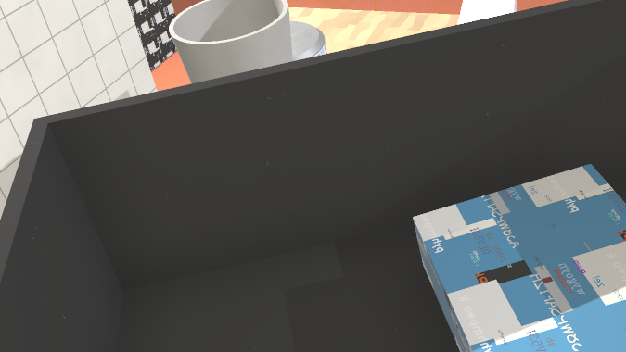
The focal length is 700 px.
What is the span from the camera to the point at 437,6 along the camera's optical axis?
6.838ft

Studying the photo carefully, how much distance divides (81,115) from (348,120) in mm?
135

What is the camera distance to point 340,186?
0.39 meters

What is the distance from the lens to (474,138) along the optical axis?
389mm

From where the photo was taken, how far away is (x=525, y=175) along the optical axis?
41.0cm

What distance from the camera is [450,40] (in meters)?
0.35

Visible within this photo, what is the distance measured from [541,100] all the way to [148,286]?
24.5cm

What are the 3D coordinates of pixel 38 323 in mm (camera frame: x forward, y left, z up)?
(277, 108, -58)

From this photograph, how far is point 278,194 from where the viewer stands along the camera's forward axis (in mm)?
389

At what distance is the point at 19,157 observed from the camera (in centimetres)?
72.6

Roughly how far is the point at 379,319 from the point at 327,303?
1.20 inches

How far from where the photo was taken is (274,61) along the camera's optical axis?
434 millimetres

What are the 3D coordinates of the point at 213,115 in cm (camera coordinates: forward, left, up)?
(35.5, 5.0, 3.1)

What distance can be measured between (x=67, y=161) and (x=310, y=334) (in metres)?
0.15

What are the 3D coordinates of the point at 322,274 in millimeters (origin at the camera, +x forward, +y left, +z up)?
(396, -5, -55)

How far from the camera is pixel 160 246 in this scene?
1.303ft
